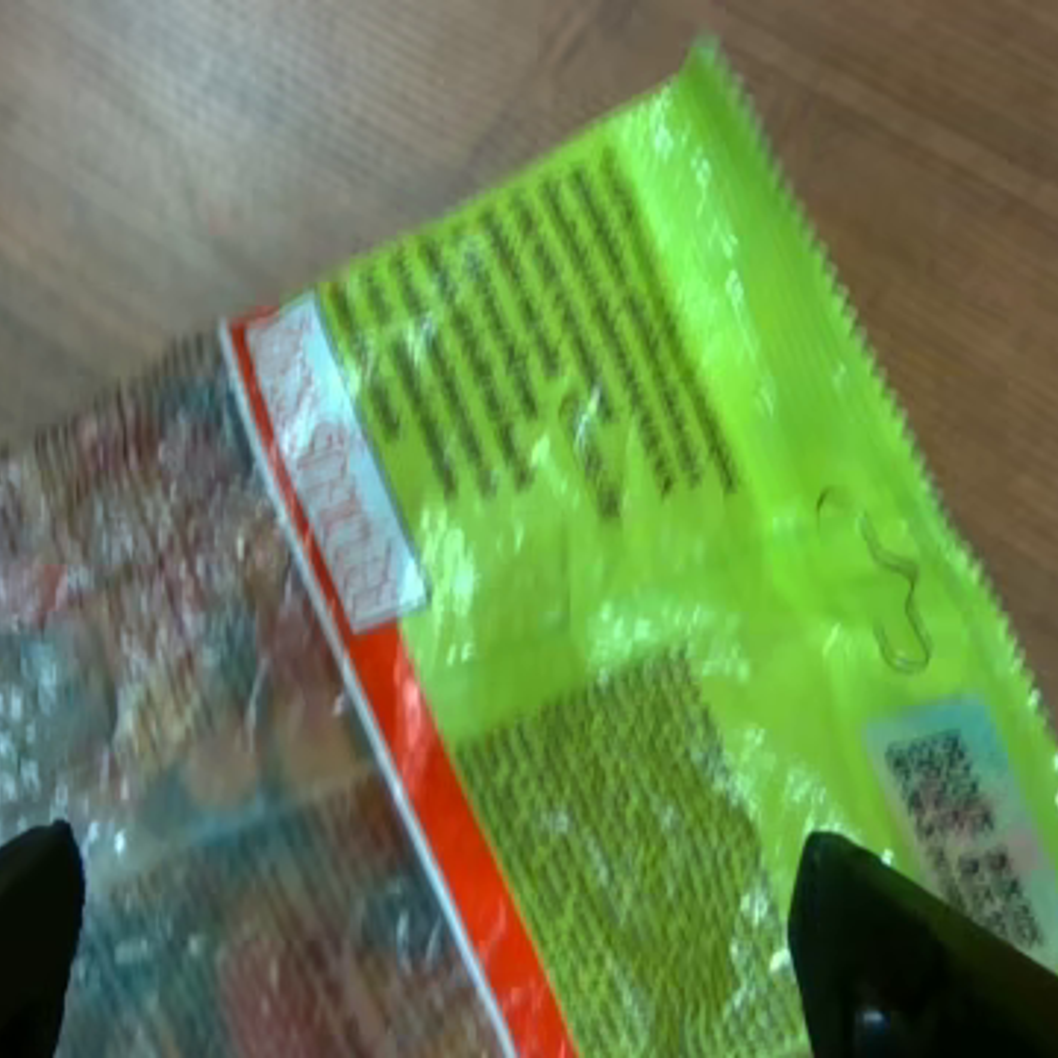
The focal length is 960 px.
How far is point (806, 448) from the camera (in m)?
0.149
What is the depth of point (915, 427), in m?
0.147
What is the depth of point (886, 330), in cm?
14.8
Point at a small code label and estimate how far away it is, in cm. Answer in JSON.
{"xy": [944, 768], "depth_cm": 14.4}
